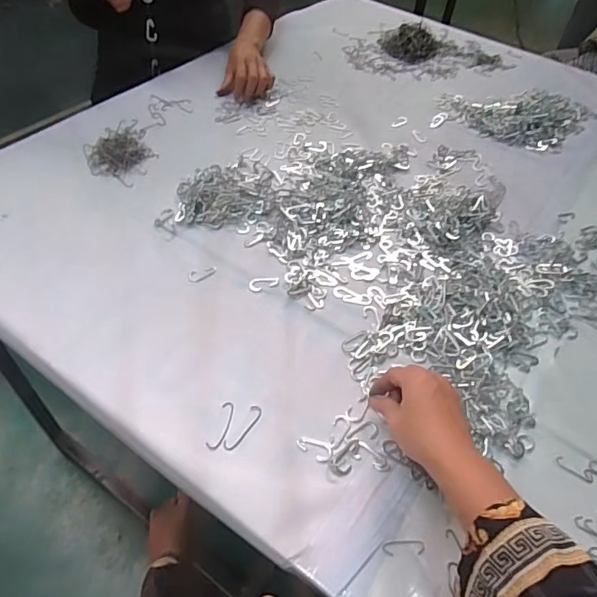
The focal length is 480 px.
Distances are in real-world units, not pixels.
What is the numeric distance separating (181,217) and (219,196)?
62 mm

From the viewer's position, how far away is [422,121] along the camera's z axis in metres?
0.912

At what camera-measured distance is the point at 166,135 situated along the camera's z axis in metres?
0.827

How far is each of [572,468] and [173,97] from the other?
0.869 meters

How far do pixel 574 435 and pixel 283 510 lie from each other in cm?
31.8

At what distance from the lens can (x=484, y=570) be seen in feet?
1.087

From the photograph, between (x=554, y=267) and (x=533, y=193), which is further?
(x=533, y=193)

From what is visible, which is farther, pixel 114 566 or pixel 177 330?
pixel 114 566

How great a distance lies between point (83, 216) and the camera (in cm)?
68.4

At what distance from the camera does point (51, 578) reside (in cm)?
106.8

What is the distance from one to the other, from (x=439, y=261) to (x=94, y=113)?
25.39 inches

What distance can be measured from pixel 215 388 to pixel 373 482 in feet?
0.611

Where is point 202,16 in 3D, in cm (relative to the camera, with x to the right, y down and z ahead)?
(-22.7, -67.0, 113.7)

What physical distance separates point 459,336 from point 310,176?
0.353 m

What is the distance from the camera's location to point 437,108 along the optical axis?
0.953m

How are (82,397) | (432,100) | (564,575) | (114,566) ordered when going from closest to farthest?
(564,575)
(82,397)
(432,100)
(114,566)

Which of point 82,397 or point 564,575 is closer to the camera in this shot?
point 564,575

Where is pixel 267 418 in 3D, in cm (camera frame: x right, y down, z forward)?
(-3.2, 12.3, 49.2)

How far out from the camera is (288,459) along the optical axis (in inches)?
18.32

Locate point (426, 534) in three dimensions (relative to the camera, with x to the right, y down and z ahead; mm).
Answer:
(115, 212, 429)

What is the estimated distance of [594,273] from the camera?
656mm

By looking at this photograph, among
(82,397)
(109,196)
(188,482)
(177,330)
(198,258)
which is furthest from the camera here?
(109,196)

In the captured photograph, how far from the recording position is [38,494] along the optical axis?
1.199m
